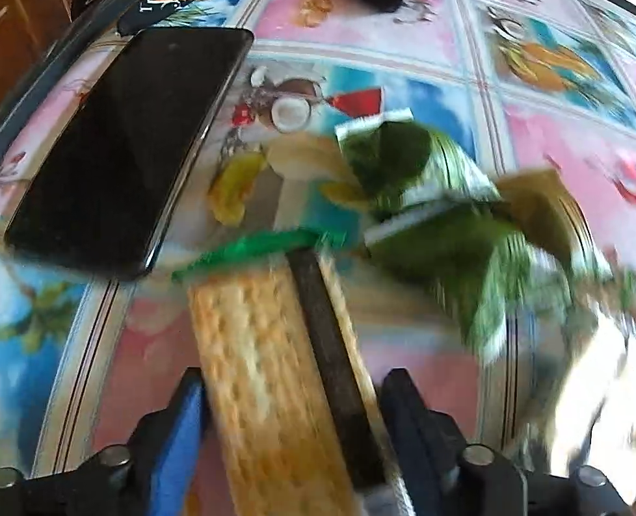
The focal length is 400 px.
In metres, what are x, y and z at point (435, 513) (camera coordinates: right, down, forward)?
(0.024, 0.049, 0.064)

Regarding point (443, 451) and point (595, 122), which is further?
point (595, 122)

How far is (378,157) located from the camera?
0.137m

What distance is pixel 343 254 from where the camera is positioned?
14.7 centimetres

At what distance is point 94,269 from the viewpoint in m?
0.134

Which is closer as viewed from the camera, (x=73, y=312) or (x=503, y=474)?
(x=503, y=474)

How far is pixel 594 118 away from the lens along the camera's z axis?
201 millimetres

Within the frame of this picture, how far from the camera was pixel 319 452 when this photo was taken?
0.090 metres

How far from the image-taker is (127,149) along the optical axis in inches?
6.24

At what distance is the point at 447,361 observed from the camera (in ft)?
0.427

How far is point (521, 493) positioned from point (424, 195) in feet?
0.296

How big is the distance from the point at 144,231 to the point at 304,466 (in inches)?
3.98

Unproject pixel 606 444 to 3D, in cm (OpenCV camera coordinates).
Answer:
(9.1, 5.6, 9.0)

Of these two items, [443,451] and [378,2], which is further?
[378,2]

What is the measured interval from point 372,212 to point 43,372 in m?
0.143

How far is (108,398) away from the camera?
0.118 meters

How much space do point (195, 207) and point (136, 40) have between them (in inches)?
5.38

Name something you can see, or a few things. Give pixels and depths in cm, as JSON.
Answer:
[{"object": "black phone", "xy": [130, 147], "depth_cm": 15.9}, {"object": "long cracker pack", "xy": [273, 388], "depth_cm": 9.7}]
